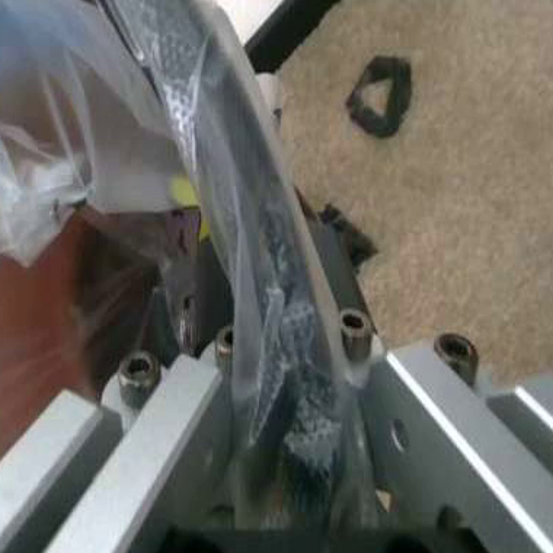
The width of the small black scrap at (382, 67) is 0.053 m.
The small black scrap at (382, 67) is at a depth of 0.471 m.
